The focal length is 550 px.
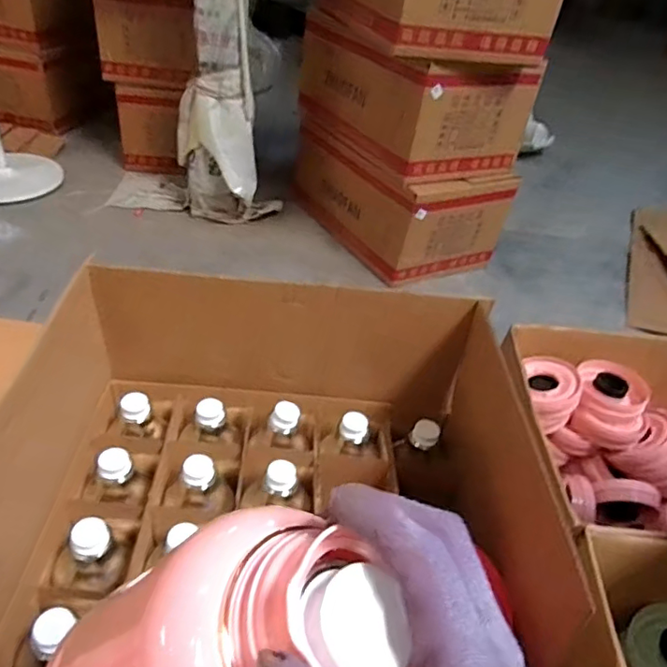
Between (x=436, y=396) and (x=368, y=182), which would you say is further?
(x=368, y=182)

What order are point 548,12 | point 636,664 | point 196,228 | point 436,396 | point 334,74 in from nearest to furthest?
point 636,664 < point 436,396 < point 548,12 < point 334,74 < point 196,228

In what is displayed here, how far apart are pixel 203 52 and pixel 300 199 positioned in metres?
0.662

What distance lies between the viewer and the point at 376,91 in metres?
1.628

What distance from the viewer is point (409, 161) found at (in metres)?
1.569

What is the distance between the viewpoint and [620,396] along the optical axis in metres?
1.036

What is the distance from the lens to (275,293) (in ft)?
2.942

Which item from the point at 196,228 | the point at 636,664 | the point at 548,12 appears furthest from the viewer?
the point at 196,228

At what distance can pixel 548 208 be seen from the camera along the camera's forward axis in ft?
8.268

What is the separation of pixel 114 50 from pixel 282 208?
2.559 feet

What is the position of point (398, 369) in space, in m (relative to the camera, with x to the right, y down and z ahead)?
(0.109, 0.064, 0.934)

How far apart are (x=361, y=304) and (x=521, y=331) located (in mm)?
348

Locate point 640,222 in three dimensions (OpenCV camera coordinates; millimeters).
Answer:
(1332, -477, 2464)

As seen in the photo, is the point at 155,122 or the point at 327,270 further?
the point at 155,122

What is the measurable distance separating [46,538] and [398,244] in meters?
1.282

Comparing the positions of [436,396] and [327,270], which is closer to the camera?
[436,396]

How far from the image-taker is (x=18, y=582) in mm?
618

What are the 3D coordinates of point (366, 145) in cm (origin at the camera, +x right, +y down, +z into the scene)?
(9.9, -57.9, 173.7)

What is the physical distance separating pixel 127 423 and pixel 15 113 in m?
1.979

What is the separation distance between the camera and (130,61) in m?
1.960

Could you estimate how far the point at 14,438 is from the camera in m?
0.572

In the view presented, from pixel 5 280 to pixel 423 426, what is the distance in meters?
1.342

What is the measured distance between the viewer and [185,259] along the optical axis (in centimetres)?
180.6
